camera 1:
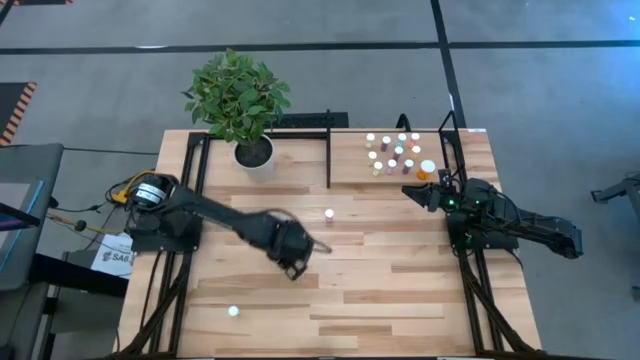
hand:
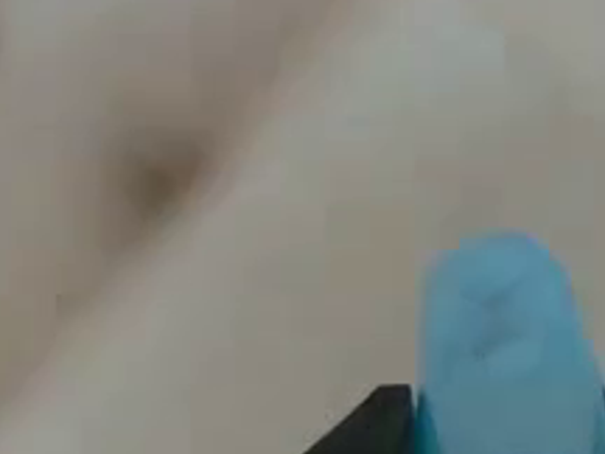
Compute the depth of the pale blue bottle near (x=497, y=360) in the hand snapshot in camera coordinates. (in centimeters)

10.3 centimetres

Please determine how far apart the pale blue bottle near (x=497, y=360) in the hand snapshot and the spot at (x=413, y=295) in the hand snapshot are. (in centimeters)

7.6 centimetres

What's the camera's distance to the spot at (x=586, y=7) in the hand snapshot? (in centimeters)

16.5 centimetres

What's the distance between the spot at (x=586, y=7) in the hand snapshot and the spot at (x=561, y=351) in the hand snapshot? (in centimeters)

8.5 centimetres

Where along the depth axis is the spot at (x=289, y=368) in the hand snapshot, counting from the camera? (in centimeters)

18.4 centimetres

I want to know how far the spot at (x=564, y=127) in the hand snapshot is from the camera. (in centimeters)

17.0 centimetres

